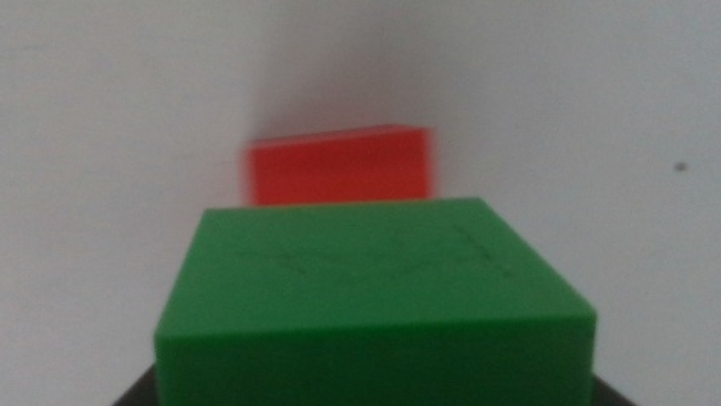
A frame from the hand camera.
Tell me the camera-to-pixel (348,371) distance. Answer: Approximately 8.8cm
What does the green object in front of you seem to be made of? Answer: Plastic or painted wood
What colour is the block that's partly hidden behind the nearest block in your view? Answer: Red
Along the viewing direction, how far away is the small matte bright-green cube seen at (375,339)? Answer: Approximately 8.7cm
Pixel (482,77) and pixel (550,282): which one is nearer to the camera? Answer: Pixel (550,282)
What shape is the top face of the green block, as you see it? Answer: A four-sided trapezoid
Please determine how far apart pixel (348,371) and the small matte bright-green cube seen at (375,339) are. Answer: Approximately 0.5cm
